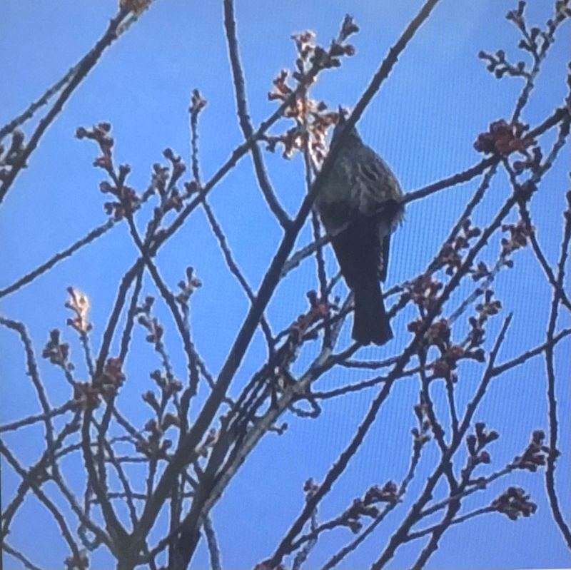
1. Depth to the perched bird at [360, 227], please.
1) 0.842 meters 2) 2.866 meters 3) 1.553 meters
3
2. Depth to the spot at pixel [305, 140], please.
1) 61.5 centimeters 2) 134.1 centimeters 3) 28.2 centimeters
2
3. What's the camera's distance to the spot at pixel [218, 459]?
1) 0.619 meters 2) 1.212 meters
2
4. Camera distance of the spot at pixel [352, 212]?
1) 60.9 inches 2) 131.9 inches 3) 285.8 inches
1
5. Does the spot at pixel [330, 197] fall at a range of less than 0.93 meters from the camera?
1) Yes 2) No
2
